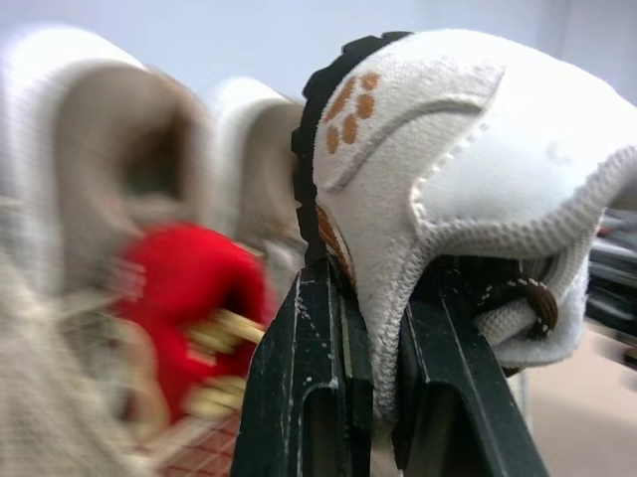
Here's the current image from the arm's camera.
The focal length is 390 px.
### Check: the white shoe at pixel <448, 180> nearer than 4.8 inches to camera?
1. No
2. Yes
2

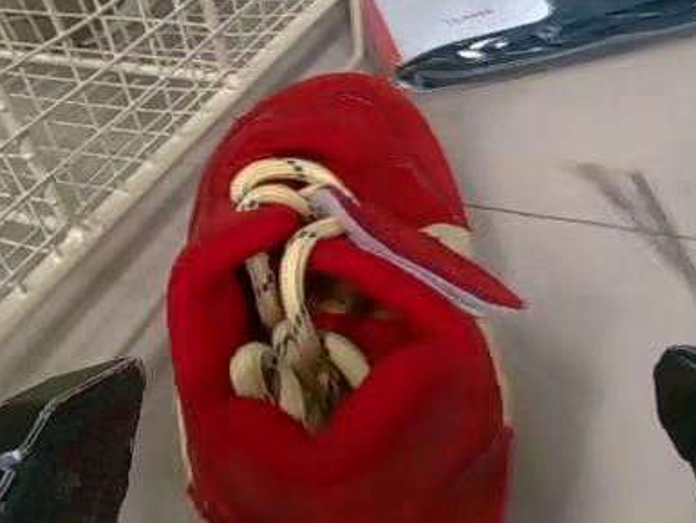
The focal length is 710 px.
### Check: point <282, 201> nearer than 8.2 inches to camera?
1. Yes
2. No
1

